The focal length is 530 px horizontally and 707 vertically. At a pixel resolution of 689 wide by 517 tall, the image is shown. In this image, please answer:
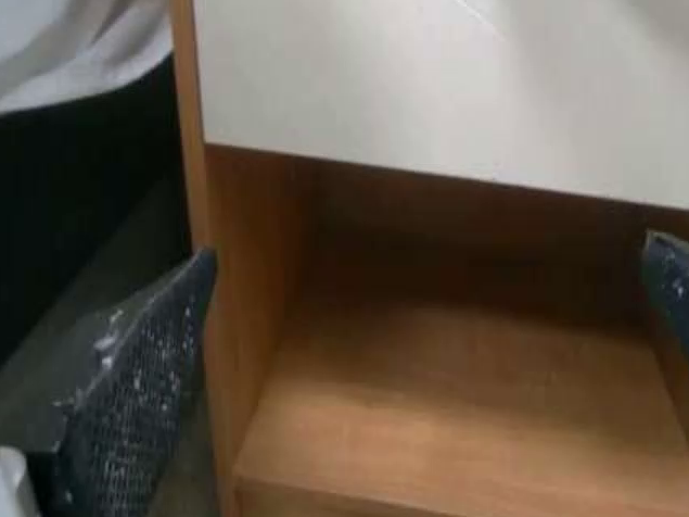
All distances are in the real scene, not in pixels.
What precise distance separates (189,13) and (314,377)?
0.931 feet

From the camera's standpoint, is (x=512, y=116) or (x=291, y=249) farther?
(x=291, y=249)

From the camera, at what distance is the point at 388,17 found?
0.26m

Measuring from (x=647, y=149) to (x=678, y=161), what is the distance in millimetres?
17

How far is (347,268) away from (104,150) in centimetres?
27.8

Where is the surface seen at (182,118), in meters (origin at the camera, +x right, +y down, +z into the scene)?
(-0.092, -0.061, 0.311)

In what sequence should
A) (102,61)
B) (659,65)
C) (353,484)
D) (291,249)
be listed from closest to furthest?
(659,65) < (102,61) < (353,484) < (291,249)

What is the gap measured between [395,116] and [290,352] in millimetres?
275

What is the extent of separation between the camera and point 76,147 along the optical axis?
0.38m

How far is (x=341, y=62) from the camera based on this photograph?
0.28 m

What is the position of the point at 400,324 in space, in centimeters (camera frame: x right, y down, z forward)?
(5.9, 5.0, 54.7)

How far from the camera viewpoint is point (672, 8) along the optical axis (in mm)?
236

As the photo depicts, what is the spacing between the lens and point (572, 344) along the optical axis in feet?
1.73

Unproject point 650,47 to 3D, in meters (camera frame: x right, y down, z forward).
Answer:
(0.150, -0.077, 0.244)

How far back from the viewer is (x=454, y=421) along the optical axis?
0.47 meters

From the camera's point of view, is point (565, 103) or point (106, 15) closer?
point (565, 103)

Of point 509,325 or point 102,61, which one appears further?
point 509,325

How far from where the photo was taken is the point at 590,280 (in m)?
0.59

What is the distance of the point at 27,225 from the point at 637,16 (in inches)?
14.37

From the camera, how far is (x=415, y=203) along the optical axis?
63.4cm

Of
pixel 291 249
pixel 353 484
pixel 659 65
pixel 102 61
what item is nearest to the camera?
pixel 659 65

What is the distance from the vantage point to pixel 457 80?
0.27 metres

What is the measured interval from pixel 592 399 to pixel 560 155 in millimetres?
272
